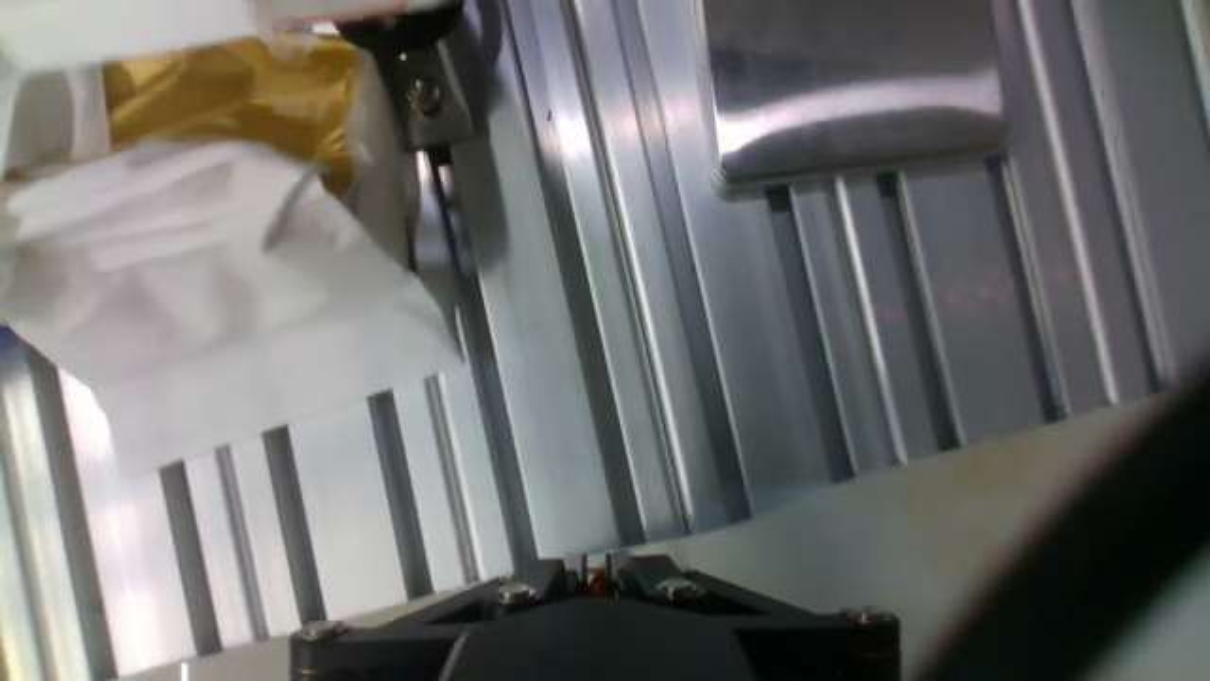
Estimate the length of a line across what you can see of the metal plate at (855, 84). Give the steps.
Real size ≈ 10.0 cm
Edge pixels: (706, 95), (997, 62)
Apparent size = √((997 − 706)² + (95 − 62)²) = 293 px
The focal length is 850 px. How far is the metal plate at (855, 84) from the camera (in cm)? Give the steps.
Distance = focal length × real size / apparent size = 850 × 10.0 / 293 = 29.0 cm
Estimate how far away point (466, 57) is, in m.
0.31
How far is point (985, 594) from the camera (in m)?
0.30
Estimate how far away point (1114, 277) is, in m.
0.31
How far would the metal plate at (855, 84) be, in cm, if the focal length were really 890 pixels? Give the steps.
Distance = focal length × real size / apparent size = 890 × 10.0 / 293 = 30.4 cm
